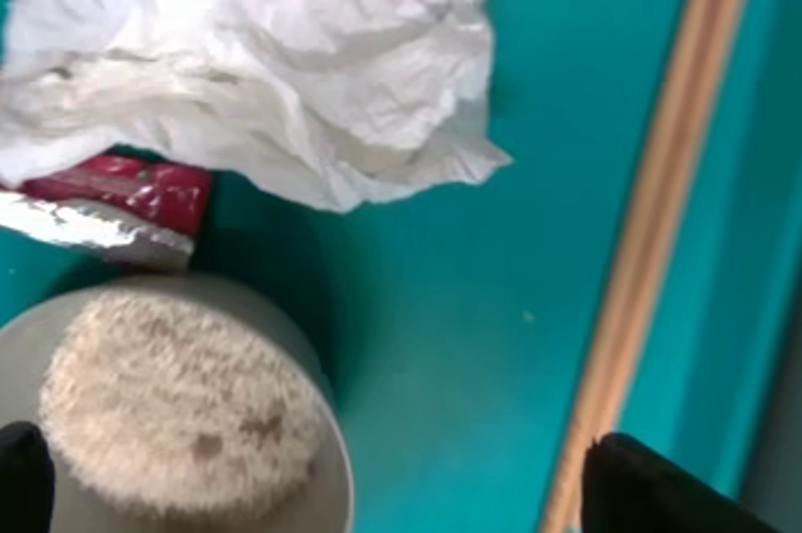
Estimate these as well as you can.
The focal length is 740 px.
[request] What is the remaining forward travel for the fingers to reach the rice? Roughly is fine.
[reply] 0.11 m
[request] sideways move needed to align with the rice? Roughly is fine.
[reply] 0.04 m left
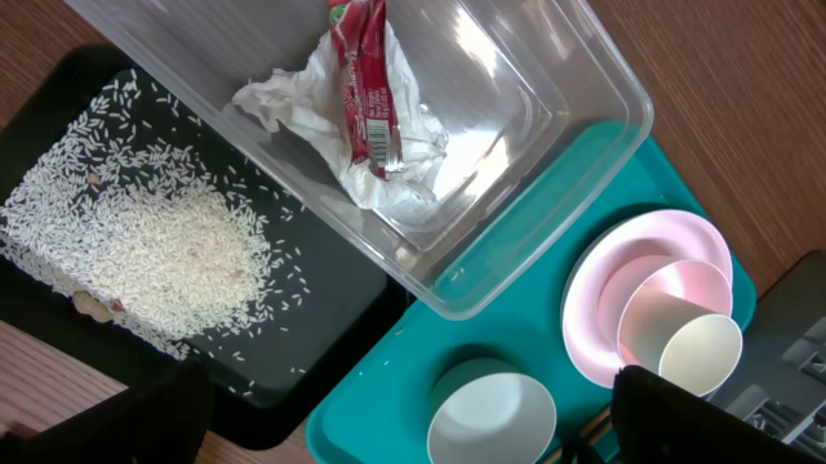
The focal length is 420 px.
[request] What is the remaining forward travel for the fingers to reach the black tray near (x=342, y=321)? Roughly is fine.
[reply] 0.22 m
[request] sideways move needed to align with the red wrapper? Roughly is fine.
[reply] 0.03 m left
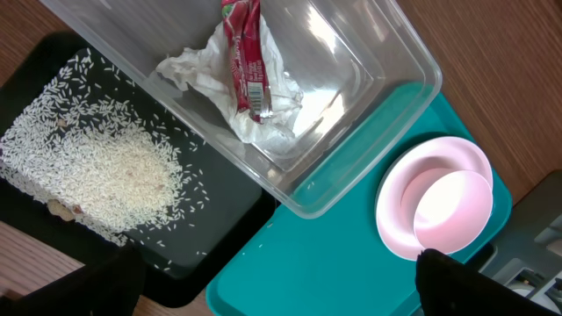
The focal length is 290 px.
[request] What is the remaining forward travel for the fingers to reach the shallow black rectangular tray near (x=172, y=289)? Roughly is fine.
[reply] 0.18 m
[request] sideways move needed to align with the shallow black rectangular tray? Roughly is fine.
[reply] 0.14 m left
